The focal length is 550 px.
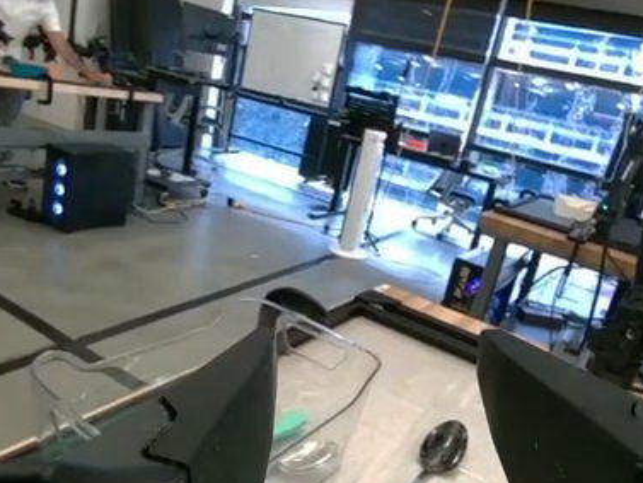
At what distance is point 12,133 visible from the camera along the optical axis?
3.132 m

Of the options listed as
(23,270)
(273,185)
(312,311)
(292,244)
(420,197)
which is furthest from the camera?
(273,185)

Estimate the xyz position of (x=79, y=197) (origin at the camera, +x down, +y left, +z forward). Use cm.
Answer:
(-26.2, 144.1, 330.1)

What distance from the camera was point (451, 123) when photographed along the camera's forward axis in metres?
4.535

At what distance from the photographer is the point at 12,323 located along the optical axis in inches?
87.08

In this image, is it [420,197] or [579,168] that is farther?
[420,197]

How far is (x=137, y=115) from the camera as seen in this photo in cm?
378.5

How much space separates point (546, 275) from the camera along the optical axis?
10.730ft

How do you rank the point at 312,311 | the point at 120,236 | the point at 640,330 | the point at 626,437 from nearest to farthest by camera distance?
the point at 626,437, the point at 640,330, the point at 312,311, the point at 120,236

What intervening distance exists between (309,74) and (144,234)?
216.2cm

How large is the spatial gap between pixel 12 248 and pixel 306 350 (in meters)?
2.748

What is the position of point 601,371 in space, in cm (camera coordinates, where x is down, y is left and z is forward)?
(16.9, -36.4, 70.7)

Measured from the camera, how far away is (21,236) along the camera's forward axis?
309.8 cm

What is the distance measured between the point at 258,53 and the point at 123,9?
1.524m

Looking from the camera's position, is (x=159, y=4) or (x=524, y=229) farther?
(x=159, y=4)

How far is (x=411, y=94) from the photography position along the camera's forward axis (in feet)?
15.240

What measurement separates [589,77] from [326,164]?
7.084 feet

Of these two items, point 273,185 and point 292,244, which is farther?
point 273,185

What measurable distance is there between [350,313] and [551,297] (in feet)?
8.822

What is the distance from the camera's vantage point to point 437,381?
714 mm

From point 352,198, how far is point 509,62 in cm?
177.0

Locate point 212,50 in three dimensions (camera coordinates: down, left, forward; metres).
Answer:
(-1.387, 0.794, 4.059)

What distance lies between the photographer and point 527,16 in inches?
170.20
